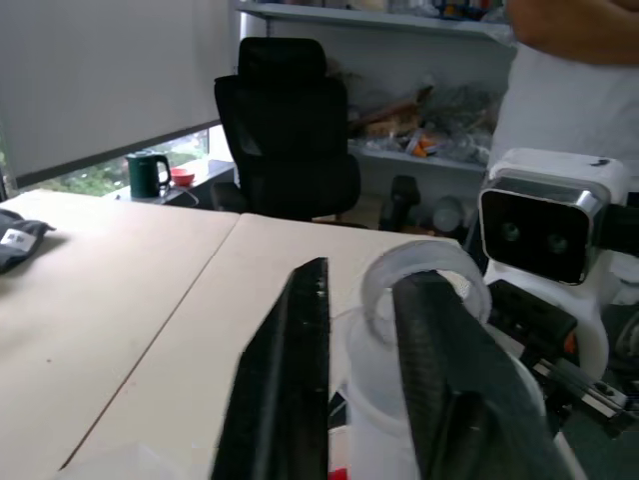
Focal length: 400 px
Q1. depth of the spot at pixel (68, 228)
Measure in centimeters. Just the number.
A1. 56.5

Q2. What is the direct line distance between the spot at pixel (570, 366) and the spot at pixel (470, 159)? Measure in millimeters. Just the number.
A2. 1457

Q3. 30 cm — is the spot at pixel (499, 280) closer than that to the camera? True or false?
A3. True.

